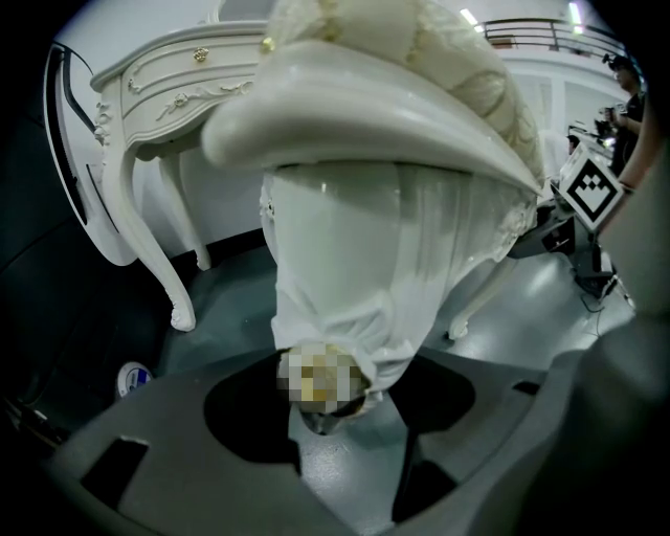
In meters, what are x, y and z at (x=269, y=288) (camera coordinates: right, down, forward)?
(-0.203, 0.066, 0.467)

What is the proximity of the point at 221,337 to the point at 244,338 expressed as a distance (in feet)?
0.250

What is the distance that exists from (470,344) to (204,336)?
2.473ft

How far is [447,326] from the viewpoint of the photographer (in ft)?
1.230

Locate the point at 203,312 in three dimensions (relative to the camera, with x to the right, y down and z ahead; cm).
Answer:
(-43.6, 15.1, 42.5)

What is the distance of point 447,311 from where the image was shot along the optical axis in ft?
1.332

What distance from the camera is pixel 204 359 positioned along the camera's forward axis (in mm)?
309

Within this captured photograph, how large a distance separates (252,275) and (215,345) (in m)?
0.250

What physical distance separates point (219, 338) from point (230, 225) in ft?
1.264

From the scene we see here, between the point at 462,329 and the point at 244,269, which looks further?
the point at 244,269

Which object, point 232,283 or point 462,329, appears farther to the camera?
point 232,283

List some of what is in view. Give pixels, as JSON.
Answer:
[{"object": "white ornate table", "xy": [158, 74]}, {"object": "white carved stool leg", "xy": [484, 298]}]

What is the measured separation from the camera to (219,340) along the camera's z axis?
35.9 centimetres

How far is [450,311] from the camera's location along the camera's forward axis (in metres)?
0.405

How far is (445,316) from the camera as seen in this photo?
396 mm

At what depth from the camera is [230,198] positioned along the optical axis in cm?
45.9

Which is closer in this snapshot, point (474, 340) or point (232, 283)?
point (474, 340)

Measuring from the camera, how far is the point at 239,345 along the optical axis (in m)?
0.352
